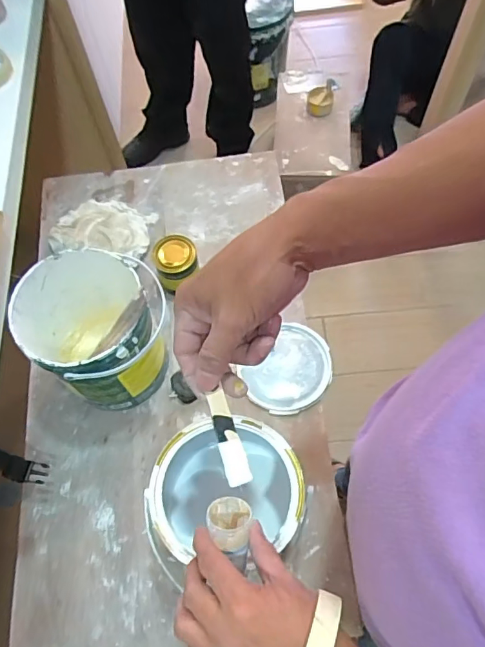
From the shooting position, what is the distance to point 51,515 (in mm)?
679

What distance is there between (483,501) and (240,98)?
1639 millimetres

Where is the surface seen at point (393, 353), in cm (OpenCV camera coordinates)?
(46.9, 9.7, 146.5)

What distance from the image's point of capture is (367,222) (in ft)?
1.157

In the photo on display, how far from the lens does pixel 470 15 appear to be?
1.320 meters

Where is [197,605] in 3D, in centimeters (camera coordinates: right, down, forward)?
(-3.5, 22.0, 35.1)

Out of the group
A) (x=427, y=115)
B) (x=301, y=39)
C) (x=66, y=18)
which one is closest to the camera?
(x=66, y=18)

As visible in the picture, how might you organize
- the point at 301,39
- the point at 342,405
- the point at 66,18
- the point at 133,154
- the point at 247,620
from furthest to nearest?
the point at 301,39
the point at 133,154
the point at 342,405
the point at 66,18
the point at 247,620

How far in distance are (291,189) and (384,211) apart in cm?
118.9

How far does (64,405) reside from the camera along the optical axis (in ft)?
2.467

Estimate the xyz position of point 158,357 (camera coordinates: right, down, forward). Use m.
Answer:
(-0.136, 0.057, 0.766)

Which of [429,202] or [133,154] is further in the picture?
[133,154]

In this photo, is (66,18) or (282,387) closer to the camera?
(282,387)

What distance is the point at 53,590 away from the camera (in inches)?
25.04

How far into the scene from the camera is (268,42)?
68.37 inches

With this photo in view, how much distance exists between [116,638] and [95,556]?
0.361 ft

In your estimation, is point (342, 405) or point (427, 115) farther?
point (427, 115)

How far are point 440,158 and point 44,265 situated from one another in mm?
510

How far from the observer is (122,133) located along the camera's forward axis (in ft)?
6.067

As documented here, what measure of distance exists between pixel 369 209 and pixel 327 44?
2088 millimetres

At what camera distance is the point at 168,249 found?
2.586 feet

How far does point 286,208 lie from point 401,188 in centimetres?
8.3

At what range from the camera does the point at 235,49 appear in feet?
4.889
